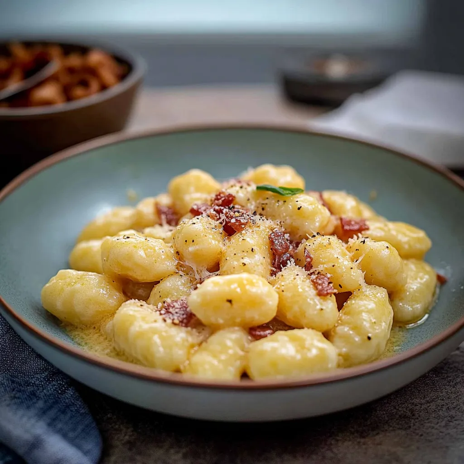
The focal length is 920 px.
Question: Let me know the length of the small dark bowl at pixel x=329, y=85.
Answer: Probably 9 centimeters.

